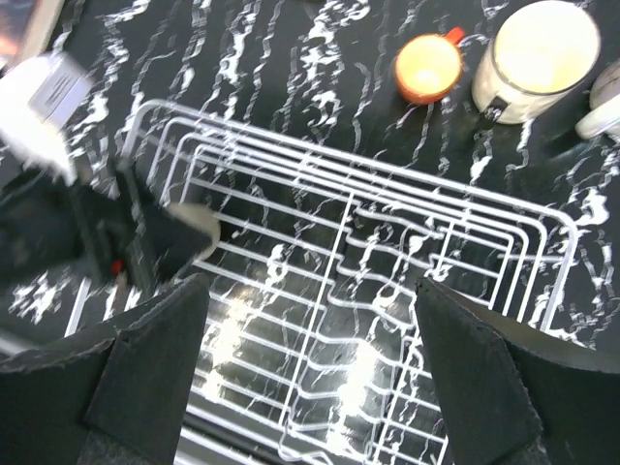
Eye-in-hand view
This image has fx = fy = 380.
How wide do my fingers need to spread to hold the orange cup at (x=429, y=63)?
The orange cup at (x=429, y=63): about 6.5 centimetres.
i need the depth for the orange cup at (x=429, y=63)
Roughly 37.7 centimetres from the viewpoint.
